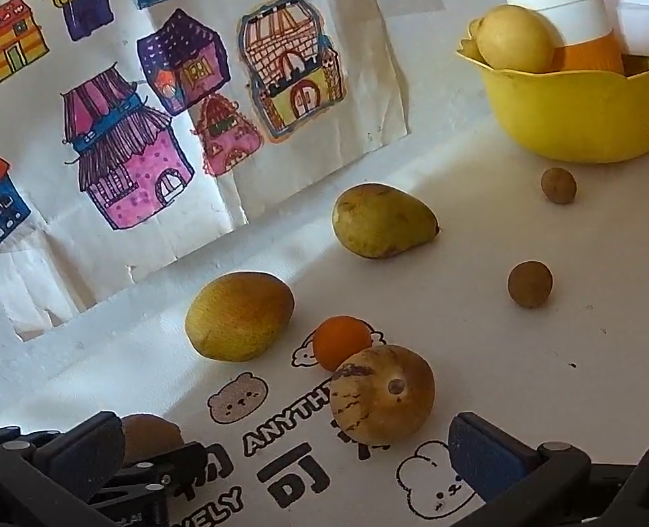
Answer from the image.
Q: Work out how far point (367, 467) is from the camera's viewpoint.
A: 235 millimeters.
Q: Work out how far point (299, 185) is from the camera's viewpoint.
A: 408 millimeters.
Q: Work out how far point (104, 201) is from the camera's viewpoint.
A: 335 millimeters.
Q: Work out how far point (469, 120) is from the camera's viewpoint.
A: 483 millimeters.
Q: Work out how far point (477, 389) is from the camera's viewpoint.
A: 252 millimeters.
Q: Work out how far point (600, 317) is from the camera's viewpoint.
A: 261 millimeters.
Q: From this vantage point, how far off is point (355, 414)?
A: 222 millimeters.
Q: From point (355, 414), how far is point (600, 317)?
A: 158 millimeters.
